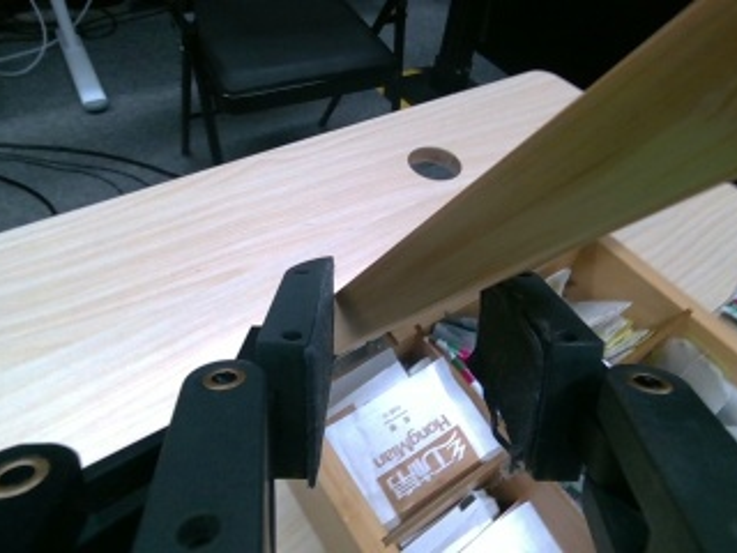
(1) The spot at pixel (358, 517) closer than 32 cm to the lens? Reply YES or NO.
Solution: YES
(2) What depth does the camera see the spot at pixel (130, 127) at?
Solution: Approximately 146.6 cm.
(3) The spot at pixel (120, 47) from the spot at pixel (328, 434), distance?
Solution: roughly 197.3 cm
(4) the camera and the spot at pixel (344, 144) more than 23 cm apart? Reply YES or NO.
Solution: YES
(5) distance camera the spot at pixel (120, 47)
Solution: Maybe 175.3 cm.
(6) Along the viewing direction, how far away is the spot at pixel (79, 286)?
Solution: 33.1 cm, roughly.
